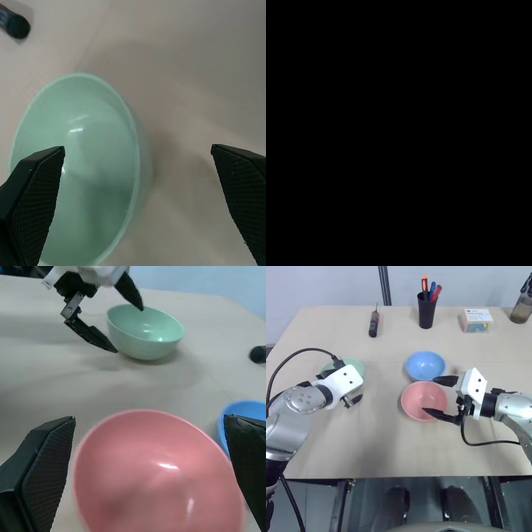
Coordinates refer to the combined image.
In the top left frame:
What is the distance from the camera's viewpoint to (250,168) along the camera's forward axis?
7.7 centimetres

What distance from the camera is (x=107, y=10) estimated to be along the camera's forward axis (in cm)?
22.6

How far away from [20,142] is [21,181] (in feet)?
0.391

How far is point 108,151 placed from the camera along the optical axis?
0.169m

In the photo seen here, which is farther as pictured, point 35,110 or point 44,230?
point 35,110

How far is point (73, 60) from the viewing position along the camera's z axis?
24.2 cm

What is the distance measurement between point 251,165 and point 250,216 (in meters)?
0.017

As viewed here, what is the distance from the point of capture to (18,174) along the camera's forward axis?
0.067 meters

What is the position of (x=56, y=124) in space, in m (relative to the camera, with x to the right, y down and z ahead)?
(-0.065, -0.007, 0.181)

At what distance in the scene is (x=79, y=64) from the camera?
0.235m

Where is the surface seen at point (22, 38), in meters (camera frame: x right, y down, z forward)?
(-0.156, -0.134, 0.299)

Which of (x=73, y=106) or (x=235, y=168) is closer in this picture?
(x=235, y=168)

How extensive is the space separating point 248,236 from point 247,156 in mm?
28

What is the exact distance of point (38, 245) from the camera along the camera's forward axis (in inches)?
2.72

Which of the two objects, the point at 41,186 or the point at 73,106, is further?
the point at 73,106

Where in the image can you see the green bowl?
(79, 165)

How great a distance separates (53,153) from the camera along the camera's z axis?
3.51 inches

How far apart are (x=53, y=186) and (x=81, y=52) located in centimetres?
18.9
